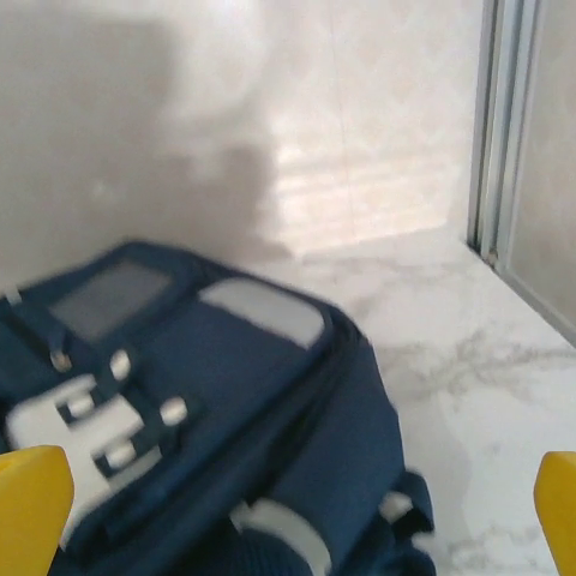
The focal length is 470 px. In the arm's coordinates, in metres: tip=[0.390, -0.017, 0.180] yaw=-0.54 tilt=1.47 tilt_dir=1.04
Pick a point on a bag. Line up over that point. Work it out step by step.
Bag: at (214, 405)
Where the gripper would land: below the image
Error right in the image ≈ -0.062 m
Error up in the image ≈ 0.126 m
Image right, in the arm's axes = (cos(yaw), sin(yaw)) = (cos(-0.54), sin(-0.54)) = (0.858, -0.514)
Image up, in the arm's axes = (-sin(yaw), cos(yaw)) = (0.514, 0.858)
Move = error right × image right + error up × image up = -0.062 × (0.858, -0.514) + 0.126 × (0.514, 0.858) = (0.012, 0.140) m
Goal = tip + move = (0.390, -0.017) + (0.012, 0.140) = (0.402, 0.123) m
Length of the move = √(0.012² + 0.140²) = 0.141 m
Lined up before moving (within 0.02 m)? 0.141 ≥ 0.02, so no
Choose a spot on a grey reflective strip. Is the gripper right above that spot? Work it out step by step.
Grey reflective strip: at (283, 315)
Where the gripper would land: below the image
Error right in the image ≈ -0.025 m
Error up in the image ≈ 0.192 m
Image right, in the arm's axes = (cos(yaw), sin(yaw)) = (cos(-0.54), sin(-0.54)) = (0.858, -0.514)
Image up, in the arm's axes = (-sin(yaw), cos(yaw)) = (0.514, 0.858)
Move = error right × image right + error up × image up = -0.025 × (0.858, -0.514) + 0.192 × (0.514, 0.858) = (0.077, 0.178) m
Goal = tip + move = (0.390, -0.017) + (0.077, 0.178) = (0.467, 0.161) m
Length of the move = √(0.077² + 0.178²) = 0.194 m
Lined up (within 0.02 m)? 0.194 ≥ 0.02, so no
